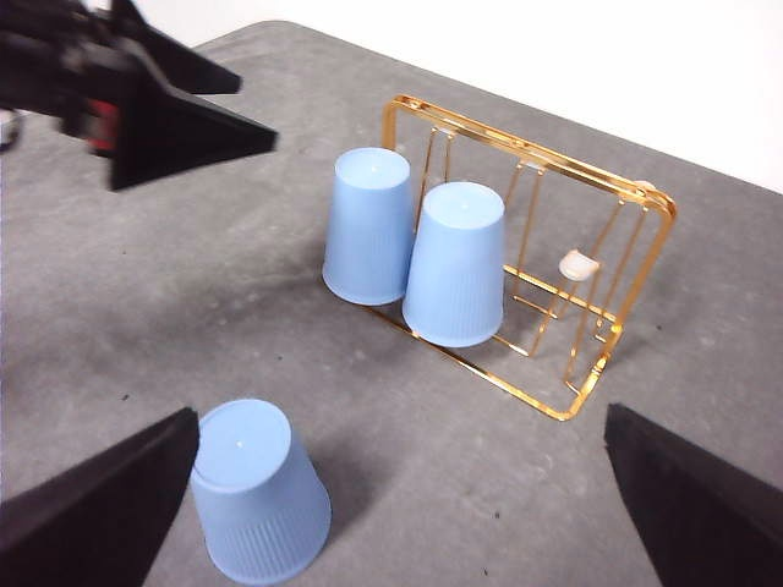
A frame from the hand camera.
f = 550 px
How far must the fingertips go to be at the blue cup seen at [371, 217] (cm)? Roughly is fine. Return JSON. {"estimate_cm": 30}
